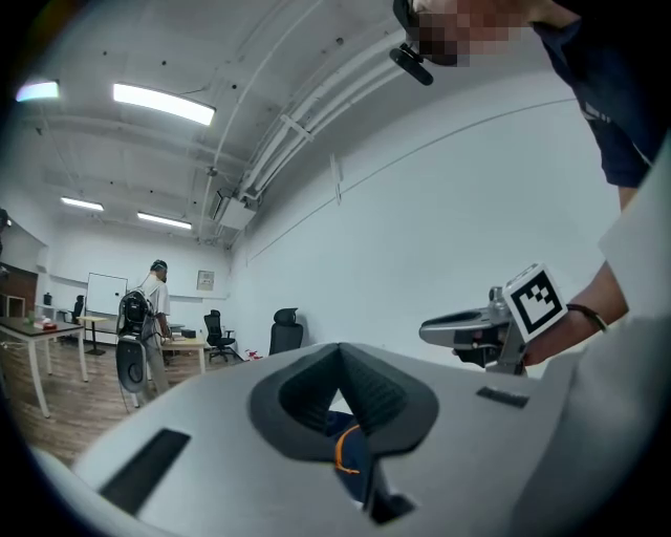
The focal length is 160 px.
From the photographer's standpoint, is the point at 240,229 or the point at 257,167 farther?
the point at 240,229

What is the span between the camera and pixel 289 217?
200.0 centimetres

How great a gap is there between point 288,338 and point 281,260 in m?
1.019

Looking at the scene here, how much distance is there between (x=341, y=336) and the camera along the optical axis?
3.872 feet

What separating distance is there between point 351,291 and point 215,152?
2.812m

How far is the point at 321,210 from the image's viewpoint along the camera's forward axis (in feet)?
5.105

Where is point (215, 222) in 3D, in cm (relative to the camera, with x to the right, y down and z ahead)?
(-301.6, -110.6, 330.4)

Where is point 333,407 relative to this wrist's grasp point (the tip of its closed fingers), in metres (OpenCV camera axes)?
(-0.018, 0.495, 0.388)

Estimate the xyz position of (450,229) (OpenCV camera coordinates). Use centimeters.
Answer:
(63.2, -21.2, 75.8)

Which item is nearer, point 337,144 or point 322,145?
point 337,144

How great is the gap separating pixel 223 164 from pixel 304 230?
201.3cm

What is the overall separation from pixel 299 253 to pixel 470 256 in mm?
1529

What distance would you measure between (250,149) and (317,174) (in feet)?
4.810

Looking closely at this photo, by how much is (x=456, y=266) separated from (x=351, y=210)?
35.02 inches

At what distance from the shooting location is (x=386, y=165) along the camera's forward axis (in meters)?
1.087

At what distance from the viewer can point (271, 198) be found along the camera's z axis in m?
2.623

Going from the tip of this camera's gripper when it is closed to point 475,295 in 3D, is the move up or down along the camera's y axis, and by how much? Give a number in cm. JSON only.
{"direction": "down", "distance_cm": 8.7}

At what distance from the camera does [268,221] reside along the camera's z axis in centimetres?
251.4

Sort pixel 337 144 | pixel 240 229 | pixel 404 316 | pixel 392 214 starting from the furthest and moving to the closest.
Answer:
pixel 240 229 → pixel 337 144 → pixel 392 214 → pixel 404 316

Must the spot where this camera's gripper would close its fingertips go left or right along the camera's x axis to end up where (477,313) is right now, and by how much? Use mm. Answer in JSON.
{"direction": "right", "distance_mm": 200}

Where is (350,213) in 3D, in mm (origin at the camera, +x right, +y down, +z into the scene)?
(118, -450, 1280)

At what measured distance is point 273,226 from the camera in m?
2.349

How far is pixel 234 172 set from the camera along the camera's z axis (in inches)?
85.14

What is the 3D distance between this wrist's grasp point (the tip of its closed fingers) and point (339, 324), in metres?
1.176

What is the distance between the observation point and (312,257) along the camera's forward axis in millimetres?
1546

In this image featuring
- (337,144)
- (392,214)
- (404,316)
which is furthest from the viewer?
(337,144)

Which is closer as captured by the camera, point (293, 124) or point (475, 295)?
point (475, 295)
